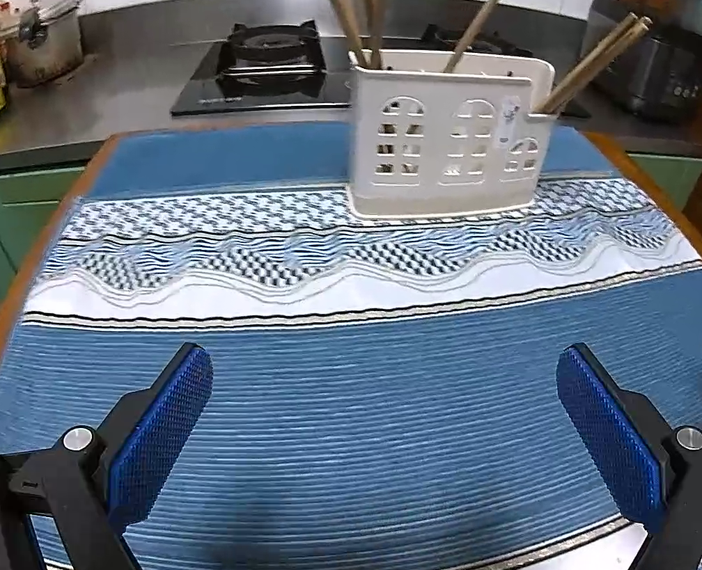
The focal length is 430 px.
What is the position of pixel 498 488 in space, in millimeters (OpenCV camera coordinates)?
(85, 125, 227)

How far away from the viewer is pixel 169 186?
0.433 metres

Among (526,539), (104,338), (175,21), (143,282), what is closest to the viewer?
(526,539)

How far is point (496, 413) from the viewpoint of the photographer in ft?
0.862

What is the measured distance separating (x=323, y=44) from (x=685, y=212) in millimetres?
976

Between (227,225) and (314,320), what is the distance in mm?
138

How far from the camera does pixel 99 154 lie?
0.493m

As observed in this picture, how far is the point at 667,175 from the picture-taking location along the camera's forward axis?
2.329 feet

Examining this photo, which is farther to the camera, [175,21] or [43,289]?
[175,21]

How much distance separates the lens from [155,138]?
0.516m

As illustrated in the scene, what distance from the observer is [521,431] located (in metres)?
0.252

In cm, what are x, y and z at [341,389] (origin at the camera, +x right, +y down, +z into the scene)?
(-0.7, 6.8, 27.6)

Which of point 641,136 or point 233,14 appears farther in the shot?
point 233,14

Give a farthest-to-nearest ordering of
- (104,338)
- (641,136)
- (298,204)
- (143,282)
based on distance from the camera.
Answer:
(641,136), (298,204), (143,282), (104,338)

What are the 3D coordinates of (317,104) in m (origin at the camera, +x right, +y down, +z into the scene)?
(-0.055, -0.277, 0.623)

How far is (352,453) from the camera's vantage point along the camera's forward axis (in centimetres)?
24.5

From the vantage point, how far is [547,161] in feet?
1.617

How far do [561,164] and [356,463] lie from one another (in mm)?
449

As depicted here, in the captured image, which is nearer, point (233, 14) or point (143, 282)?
point (143, 282)

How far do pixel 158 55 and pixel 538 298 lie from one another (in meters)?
0.957

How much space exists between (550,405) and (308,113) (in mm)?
520

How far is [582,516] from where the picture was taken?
0.209 meters

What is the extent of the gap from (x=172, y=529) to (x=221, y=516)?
31mm
